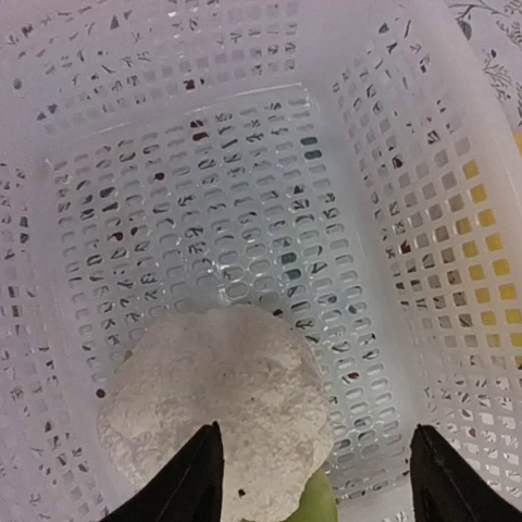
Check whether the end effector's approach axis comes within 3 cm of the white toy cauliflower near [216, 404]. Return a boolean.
False

